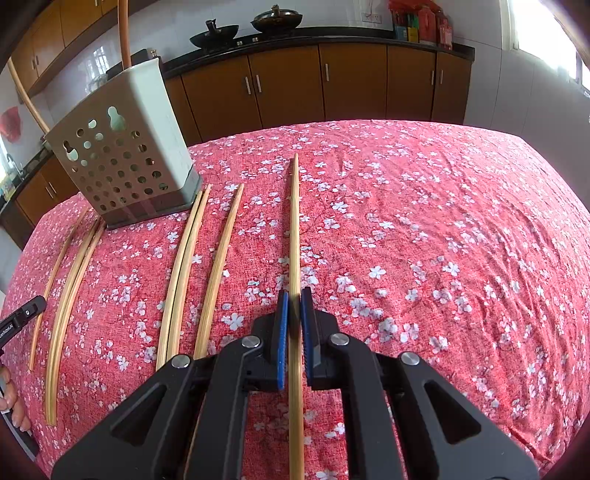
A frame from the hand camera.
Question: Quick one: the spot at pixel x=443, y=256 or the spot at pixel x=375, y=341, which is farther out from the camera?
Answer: the spot at pixel x=443, y=256

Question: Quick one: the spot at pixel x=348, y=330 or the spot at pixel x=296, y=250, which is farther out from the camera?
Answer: the spot at pixel x=296, y=250

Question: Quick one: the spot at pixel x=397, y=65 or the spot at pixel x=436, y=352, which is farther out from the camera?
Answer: the spot at pixel x=397, y=65

